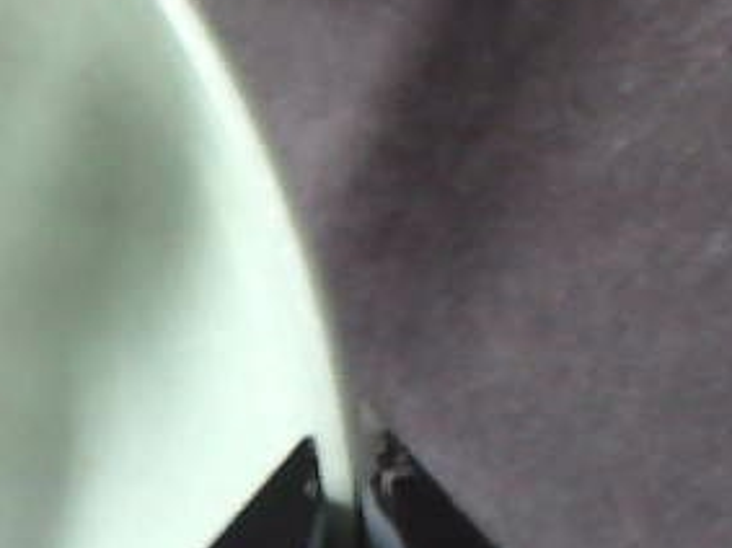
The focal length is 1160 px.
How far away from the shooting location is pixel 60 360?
169 mm

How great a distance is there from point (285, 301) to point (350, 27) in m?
0.246

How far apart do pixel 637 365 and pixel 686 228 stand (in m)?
0.037

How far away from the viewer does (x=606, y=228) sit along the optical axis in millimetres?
312

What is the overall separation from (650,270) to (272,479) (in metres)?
0.205

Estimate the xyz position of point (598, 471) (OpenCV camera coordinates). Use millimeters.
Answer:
(59, 50, 297)

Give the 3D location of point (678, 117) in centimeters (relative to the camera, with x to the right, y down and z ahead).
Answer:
(8.1, -4.1, 30.2)

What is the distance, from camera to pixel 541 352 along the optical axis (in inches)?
12.23

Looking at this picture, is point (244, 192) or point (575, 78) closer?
point (244, 192)

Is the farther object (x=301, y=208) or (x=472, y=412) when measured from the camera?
(x=301, y=208)

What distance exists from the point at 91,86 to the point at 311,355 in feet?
0.180

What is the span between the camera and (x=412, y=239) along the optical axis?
1.094 ft

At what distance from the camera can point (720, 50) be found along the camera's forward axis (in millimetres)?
301

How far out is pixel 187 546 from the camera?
155 mm

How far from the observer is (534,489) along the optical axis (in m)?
0.301

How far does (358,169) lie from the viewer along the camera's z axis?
13.71 inches

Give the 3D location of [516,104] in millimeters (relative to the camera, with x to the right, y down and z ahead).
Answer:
(43, -48, 332)

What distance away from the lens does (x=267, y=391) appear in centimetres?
14.6

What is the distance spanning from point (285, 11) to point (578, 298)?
139 millimetres

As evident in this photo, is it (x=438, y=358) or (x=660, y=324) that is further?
(x=438, y=358)

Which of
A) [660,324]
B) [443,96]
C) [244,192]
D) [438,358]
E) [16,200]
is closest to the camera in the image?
[244,192]

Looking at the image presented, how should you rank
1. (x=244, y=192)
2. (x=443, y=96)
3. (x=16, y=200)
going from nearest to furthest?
1. (x=244, y=192)
2. (x=16, y=200)
3. (x=443, y=96)

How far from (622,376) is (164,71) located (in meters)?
0.186
